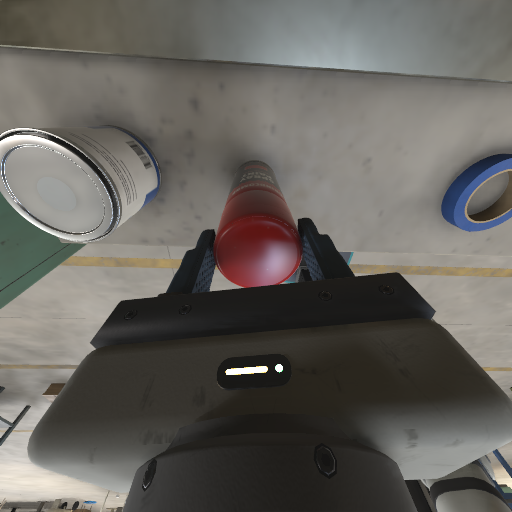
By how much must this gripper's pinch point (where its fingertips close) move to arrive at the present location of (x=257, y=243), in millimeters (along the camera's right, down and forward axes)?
(0, 9, -29)

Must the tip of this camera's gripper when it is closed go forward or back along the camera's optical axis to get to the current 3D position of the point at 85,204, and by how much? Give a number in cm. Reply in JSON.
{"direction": "forward", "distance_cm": 3.5}

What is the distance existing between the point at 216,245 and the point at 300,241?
0.057 metres

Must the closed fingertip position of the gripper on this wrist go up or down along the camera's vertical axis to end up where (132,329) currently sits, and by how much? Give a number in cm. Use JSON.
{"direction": "down", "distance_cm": 4.2}

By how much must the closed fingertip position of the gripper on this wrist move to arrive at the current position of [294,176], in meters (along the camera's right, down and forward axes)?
(0.057, -0.102, 0.138)

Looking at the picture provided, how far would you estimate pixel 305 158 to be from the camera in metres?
0.287

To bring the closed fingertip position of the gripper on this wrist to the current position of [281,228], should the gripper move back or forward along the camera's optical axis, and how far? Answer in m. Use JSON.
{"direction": "back", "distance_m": 0.035}

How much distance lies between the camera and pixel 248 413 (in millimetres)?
44

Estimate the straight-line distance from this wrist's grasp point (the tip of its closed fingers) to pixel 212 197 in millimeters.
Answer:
184

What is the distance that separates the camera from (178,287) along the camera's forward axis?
10.3 cm

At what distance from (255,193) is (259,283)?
0.070m

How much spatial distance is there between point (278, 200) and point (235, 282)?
72 mm

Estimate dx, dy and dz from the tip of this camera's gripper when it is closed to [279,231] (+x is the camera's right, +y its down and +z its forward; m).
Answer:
(0.014, 0.002, -0.034)

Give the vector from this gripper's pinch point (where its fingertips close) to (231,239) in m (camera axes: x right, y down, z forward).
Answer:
(-0.017, 0.006, -0.031)

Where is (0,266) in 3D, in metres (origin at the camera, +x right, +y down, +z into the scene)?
(-0.636, 0.026, 0.500)

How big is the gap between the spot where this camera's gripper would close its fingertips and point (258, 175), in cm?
8.2

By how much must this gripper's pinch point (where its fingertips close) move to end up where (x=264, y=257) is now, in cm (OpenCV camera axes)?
(0.5, 1.8, -2.3)

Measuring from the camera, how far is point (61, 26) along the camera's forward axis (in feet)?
0.673

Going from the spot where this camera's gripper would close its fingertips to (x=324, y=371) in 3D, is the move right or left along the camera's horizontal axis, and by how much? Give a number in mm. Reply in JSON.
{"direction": "right", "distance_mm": 16}

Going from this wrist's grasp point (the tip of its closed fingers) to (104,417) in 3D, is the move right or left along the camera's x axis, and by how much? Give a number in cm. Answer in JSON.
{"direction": "left", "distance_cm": 3.6}
